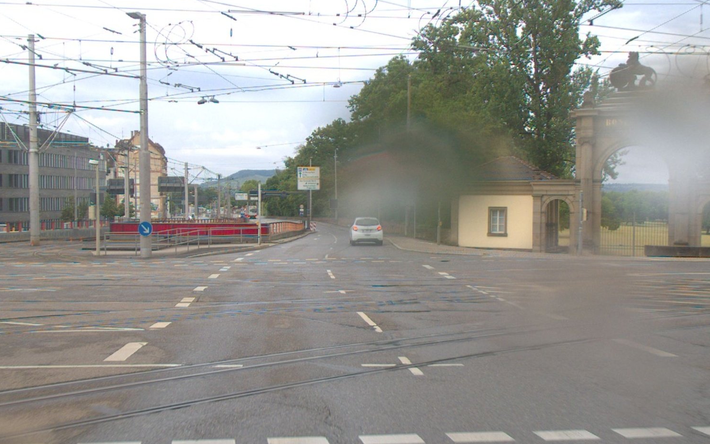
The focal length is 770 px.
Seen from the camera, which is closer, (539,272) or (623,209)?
(539,272)

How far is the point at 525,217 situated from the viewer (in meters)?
48.5

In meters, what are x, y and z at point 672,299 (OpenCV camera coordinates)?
(6.80, 1.59, 16.70)

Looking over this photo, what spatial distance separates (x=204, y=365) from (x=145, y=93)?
2541 cm

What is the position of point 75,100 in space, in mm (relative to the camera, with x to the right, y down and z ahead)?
(-10939, -4544, 29823)

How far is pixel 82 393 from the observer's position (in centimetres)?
711

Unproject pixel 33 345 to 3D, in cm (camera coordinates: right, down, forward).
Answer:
(-416, 152, 981)

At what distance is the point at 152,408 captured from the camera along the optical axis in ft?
21.4

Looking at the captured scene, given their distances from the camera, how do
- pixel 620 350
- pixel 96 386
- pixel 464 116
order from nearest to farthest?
pixel 96 386 → pixel 620 350 → pixel 464 116

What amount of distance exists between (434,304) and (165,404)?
364 inches

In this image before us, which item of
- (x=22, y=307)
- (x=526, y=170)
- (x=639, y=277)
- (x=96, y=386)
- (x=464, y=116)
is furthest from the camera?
(x=464, y=116)

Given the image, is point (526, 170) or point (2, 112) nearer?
point (2, 112)

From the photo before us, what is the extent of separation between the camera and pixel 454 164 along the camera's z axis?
54.2 meters

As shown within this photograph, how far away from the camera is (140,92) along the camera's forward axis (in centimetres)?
3172

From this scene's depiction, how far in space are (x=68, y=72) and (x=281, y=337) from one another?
22.7m

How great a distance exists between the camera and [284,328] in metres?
11.3

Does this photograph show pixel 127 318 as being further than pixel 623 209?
No

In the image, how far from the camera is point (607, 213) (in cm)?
4412

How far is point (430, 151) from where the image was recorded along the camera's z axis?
55.6 m

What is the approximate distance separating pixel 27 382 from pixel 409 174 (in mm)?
49525

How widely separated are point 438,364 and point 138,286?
11.7 meters

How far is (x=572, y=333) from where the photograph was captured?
11.5 m

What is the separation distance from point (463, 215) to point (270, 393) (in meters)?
43.6
